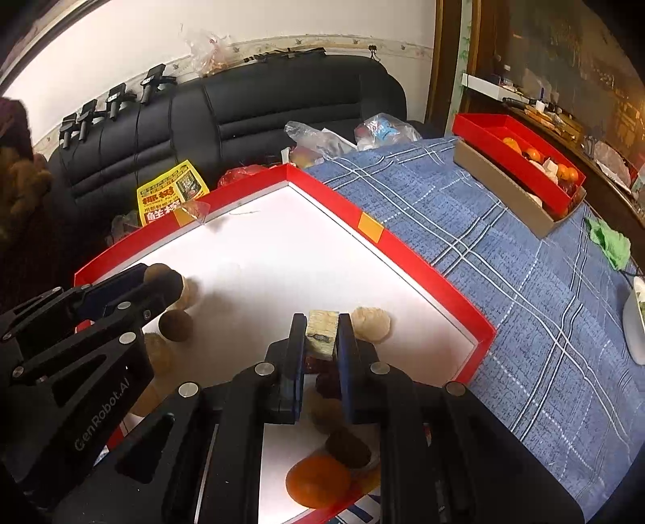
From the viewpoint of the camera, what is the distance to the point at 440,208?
265mm

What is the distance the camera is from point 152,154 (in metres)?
0.774

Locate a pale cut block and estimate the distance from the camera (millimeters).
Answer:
(321, 333), 105 millimeters

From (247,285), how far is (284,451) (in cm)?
12.6

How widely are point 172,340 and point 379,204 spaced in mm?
240

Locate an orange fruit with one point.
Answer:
(319, 481)

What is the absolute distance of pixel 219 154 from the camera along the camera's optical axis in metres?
0.870

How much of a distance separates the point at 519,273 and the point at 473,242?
6.5 centimetres

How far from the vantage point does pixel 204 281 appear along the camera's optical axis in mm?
191

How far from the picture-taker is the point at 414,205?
0.887ft

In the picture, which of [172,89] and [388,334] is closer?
[388,334]

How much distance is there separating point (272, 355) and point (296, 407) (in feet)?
0.087

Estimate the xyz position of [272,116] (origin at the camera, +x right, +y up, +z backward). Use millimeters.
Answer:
(-191, 597, -873)

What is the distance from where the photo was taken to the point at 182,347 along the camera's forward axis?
0.154 metres

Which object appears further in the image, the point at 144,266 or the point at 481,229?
the point at 481,229

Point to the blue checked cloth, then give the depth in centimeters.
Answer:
(504,258), 21.6 centimeters

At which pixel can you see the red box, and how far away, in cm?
(520, 159), 24.7 cm

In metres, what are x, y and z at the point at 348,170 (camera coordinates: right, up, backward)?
(0.039, 0.121, -0.308)

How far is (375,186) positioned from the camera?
287mm

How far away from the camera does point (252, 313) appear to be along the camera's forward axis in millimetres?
176

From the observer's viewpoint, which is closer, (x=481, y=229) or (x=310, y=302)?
(x=310, y=302)
